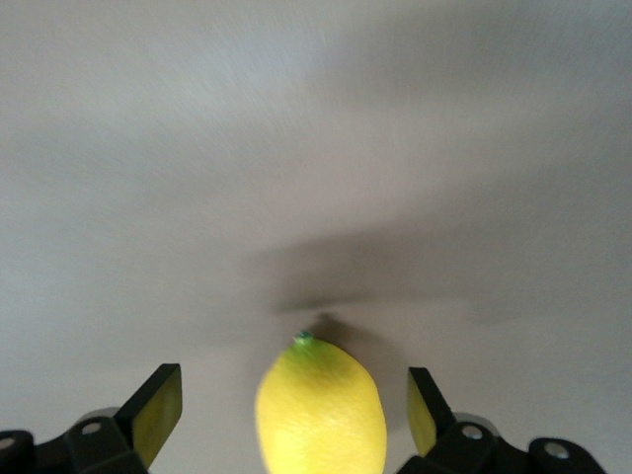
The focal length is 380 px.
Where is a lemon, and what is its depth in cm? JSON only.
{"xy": [321, 414], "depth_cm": 15.8}
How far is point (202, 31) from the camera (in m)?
0.146
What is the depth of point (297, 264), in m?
0.183
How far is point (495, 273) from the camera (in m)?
0.170
